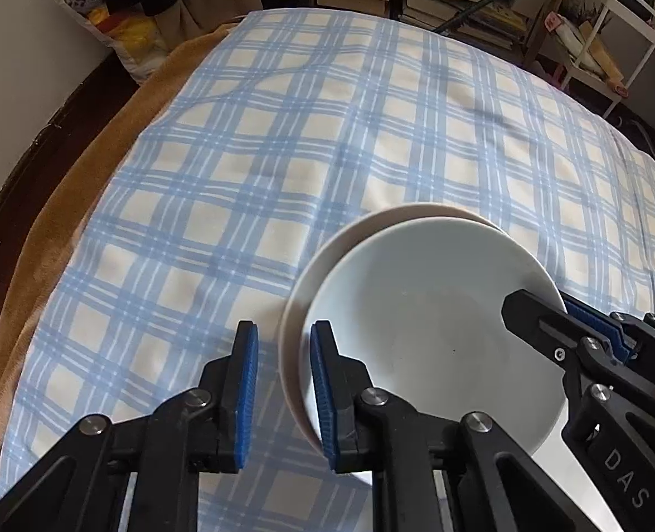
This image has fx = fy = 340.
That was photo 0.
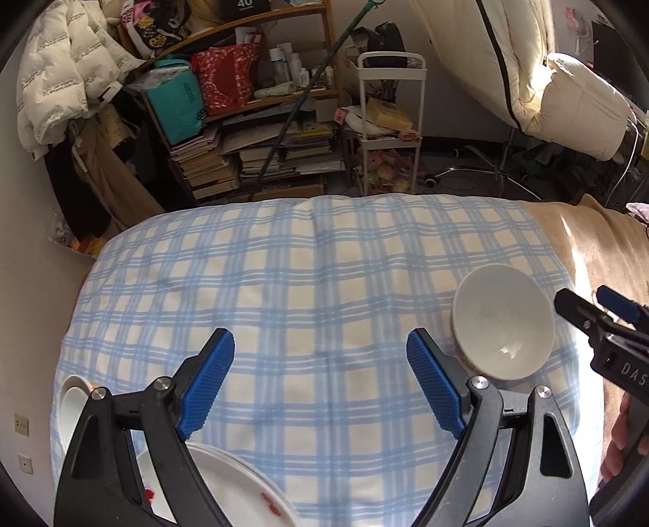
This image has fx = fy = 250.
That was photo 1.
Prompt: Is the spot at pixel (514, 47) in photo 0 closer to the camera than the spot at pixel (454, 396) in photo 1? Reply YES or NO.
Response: NO.

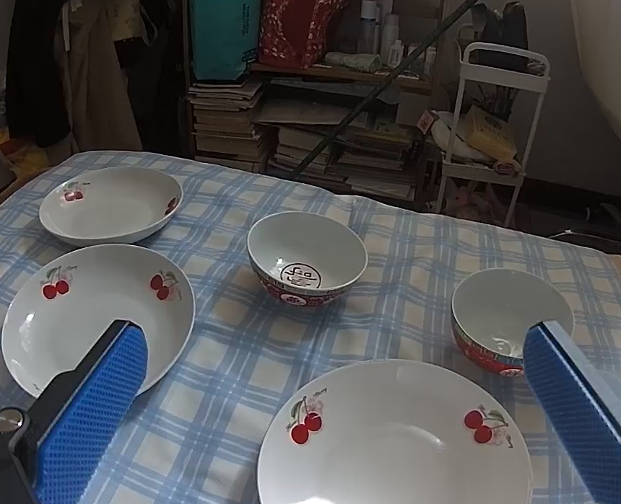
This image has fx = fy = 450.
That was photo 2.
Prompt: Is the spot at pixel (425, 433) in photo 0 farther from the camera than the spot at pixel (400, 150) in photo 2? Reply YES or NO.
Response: NO.

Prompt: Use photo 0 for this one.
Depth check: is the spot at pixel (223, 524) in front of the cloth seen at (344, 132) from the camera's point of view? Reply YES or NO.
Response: YES.

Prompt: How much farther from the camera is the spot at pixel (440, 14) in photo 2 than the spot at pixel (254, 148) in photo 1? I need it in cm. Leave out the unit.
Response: 15.7

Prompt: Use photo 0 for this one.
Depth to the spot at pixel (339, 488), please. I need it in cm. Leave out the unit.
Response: 17.0

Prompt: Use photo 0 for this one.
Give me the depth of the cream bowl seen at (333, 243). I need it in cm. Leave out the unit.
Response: 15.6

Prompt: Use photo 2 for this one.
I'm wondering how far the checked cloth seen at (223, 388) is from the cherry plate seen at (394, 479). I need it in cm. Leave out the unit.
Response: 15.1

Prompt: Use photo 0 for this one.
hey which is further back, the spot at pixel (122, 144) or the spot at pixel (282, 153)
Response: spot at pixel (122, 144)

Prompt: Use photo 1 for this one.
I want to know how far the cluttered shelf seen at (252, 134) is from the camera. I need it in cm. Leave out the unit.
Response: 83.7

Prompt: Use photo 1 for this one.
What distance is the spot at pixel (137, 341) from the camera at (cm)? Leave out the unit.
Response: 24.8

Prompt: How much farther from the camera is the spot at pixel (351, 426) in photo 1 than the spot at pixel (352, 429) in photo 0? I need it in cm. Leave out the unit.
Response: 10.8

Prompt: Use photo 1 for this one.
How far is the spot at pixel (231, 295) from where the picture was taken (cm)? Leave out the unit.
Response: 27.3

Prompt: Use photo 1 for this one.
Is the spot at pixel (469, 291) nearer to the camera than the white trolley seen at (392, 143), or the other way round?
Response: spot at pixel (469, 291)

